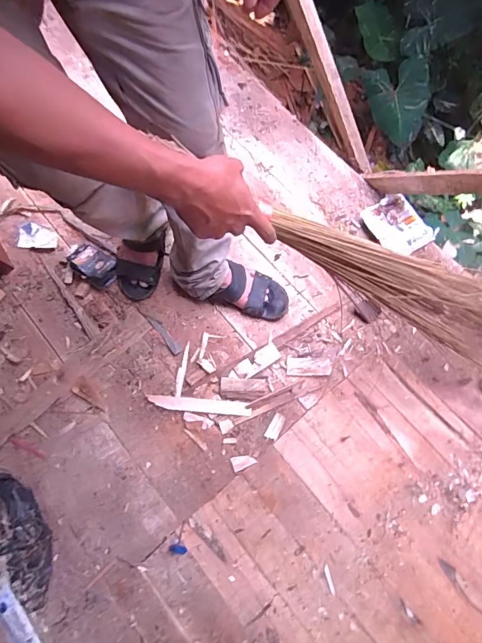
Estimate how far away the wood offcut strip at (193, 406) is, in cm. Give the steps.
Edges: (149, 401), (252, 410)
Actual size: about 23.0 cm
Size in the image = sqrt((252 - 149)^2 + (410 - 401)^2) = 103 px
Focal length: about 410 px
Distance = focal length * actual size / size in the image = 410 * 23.0 / 103 = 91.6 cm
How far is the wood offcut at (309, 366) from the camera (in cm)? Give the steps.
Edges: (286, 366), (332, 367)
Actual size: about 10.7 cm
Size in the image = sqrt((332 - 286)^2 + (367 - 366)^2) = 46 px
Distance = focal length * actual size / size in the image = 410 * 10.7 / 46 = 95.4 cm
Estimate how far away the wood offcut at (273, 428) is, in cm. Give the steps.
Edges: (282, 414), (269, 439)
Actual size: about 6.2 cm
Size in the image = sqrt((282 - 269)^2 + (439 - 414)^2) = 28 px
Distance = focal length * actual size / size in the image = 410 * 6.2 / 28 = 90.8 cm
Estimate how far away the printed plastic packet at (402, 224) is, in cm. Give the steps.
Edges: (376, 203), (417, 250)
Actual size: about 16.0 cm
Size in the image = sqrt((417 - 376)^2 + (250 - 203)^2) = 62 px
Distance = focal length * actual size / size in the image = 410 * 16.0 / 62 = 105.8 cm
